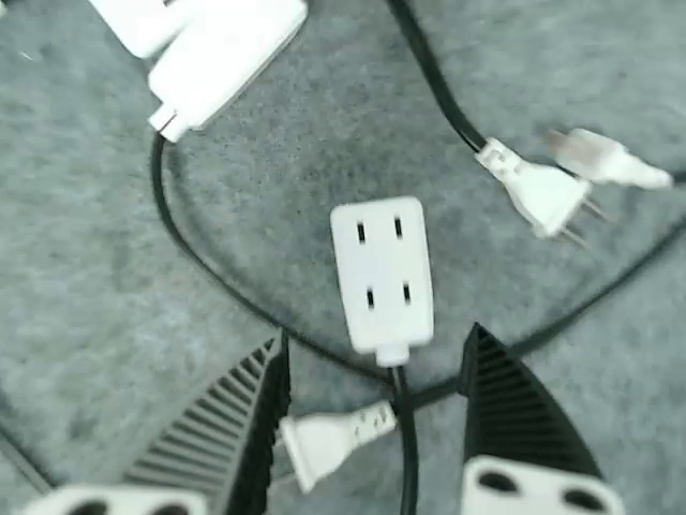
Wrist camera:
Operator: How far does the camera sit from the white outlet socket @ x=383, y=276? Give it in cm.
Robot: 15.8 cm.
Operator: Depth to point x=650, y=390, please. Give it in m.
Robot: 0.189 m.
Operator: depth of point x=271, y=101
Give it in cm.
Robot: 16.8 cm.
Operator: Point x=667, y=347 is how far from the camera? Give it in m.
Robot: 0.189 m.
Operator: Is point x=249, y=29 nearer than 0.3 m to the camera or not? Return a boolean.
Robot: True
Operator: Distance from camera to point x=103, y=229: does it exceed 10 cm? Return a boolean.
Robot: True
